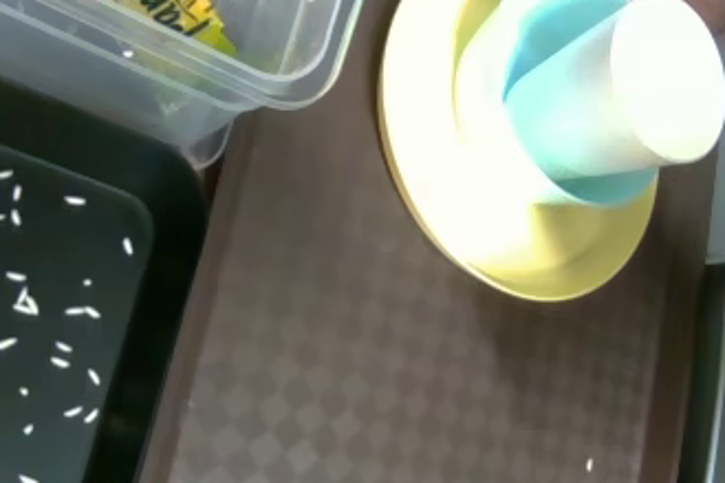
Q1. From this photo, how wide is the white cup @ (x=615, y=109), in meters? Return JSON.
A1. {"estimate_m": 0.092}

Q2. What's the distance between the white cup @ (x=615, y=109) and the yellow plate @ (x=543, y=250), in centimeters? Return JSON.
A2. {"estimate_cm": 9.7}

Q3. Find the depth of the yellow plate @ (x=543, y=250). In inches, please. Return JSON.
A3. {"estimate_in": 15.1}

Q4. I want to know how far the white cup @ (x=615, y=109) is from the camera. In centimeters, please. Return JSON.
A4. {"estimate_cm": 30.0}

